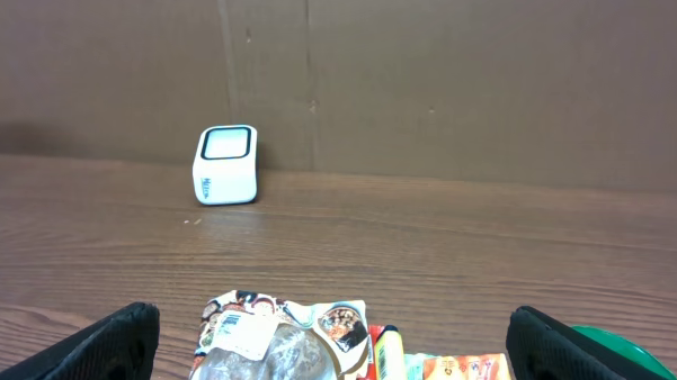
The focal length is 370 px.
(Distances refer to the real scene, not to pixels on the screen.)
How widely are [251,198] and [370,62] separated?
0.898 ft

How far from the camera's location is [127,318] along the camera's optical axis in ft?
0.271

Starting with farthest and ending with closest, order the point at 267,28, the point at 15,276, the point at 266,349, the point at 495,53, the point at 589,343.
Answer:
the point at 267,28 > the point at 495,53 > the point at 15,276 > the point at 266,349 > the point at 589,343

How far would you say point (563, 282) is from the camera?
0.378 metres

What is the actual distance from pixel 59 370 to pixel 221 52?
0.612 m

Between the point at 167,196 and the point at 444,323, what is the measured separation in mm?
453

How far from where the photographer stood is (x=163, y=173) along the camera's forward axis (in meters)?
0.661

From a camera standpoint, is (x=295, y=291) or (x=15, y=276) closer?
(x=295, y=291)

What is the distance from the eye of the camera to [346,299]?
1.185 ft

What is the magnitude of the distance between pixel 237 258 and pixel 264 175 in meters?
0.240

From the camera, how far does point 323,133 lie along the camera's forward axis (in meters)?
0.622

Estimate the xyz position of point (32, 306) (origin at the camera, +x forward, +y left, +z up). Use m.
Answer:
(0.356, 0.304, -0.116)

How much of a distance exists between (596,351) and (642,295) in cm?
39.3

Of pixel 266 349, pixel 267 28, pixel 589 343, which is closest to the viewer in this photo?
pixel 589 343

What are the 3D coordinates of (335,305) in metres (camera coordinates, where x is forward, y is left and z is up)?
(0.311, 0.003, -0.098)

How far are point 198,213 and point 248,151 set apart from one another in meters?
0.116

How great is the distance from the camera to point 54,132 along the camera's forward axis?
746 mm

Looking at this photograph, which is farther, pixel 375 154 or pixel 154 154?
pixel 154 154

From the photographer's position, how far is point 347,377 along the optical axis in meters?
0.269

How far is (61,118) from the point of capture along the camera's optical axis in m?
0.729

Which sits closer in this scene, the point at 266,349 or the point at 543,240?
the point at 266,349

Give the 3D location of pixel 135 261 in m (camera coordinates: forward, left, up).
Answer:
(0.421, 0.237, -0.083)

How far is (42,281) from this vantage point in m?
0.389
